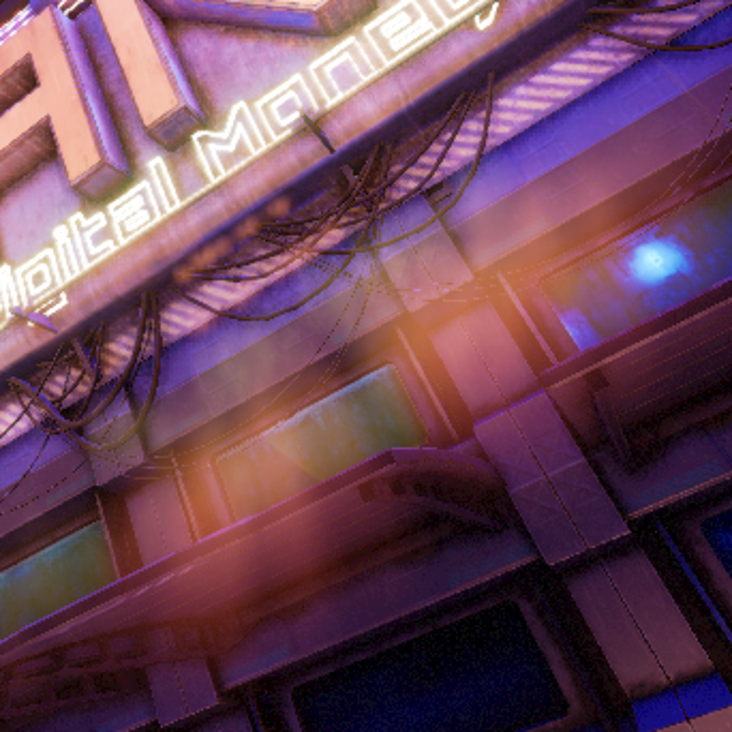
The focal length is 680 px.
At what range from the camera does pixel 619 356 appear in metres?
3.88

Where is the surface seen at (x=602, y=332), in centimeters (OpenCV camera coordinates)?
(269, -46, 870)

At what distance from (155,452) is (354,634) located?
3.47 meters

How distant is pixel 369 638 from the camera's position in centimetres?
867

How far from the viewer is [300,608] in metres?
8.53

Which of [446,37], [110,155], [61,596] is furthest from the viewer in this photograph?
[61,596]

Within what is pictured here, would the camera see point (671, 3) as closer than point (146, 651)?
No

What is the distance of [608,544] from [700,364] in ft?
7.54

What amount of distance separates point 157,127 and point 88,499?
18.2 ft

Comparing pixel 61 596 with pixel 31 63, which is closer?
pixel 31 63

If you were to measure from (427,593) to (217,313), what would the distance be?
13.5ft

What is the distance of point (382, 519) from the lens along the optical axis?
7.17 m

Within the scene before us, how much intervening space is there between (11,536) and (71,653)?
3.19 m

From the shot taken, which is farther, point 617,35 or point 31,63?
point 31,63

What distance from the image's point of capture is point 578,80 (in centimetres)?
817

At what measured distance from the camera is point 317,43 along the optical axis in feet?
27.6

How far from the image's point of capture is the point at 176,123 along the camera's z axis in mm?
8353

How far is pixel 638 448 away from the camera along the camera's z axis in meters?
7.60

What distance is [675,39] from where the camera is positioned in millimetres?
8185

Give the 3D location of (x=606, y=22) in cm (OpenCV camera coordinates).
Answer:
(279, -406, 812)

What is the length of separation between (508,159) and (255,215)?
10.6 ft

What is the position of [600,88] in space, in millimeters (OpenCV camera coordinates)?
(2748, -3336, 8355)

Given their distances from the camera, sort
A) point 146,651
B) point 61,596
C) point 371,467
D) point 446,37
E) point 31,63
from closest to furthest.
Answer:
1. point 371,467
2. point 146,651
3. point 446,37
4. point 31,63
5. point 61,596
